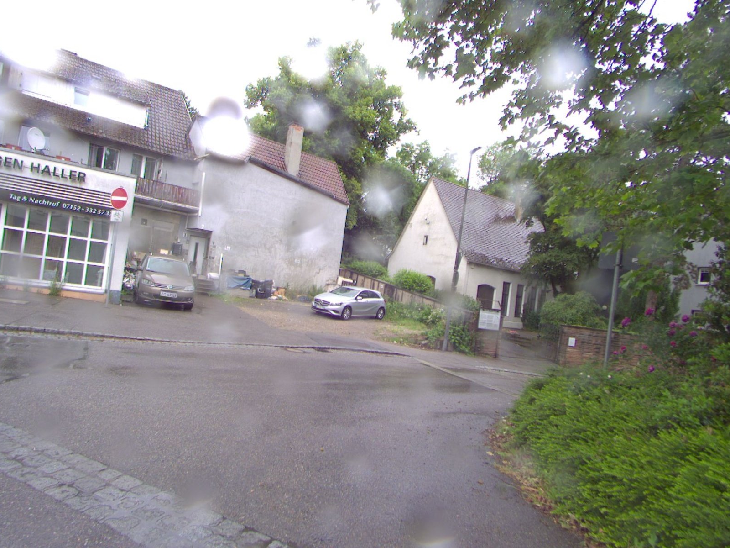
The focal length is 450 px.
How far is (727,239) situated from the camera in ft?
16.2

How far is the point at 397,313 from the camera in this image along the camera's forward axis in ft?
76.2

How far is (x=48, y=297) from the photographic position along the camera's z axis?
477 inches

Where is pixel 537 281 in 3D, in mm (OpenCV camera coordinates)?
(11801, 556, 31603)

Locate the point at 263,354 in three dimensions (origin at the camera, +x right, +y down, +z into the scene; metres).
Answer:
(-2.23, 1.69, 9.67)

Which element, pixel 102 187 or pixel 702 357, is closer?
pixel 702 357

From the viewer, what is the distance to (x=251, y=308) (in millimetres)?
19031

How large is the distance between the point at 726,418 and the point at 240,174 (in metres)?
24.5

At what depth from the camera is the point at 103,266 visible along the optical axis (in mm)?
12888

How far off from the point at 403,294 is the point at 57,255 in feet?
53.8

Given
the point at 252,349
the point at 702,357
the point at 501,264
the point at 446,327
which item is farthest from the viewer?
the point at 501,264

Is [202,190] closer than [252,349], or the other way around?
[252,349]

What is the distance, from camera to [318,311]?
2012 centimetres

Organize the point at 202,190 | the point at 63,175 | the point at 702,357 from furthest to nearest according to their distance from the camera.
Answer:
the point at 202,190 > the point at 63,175 > the point at 702,357

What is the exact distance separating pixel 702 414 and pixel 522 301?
31694 millimetres

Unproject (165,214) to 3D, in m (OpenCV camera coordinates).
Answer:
(-10.91, -3.13, 24.10)

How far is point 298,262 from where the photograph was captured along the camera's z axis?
27.3 meters

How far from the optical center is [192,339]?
32.8 ft

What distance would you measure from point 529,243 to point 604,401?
27.4 m

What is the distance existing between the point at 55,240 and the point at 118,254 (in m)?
1.78

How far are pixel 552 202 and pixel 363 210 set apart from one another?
46.5 m

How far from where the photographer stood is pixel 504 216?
1475 inches

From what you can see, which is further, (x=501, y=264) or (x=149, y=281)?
(x=501, y=264)
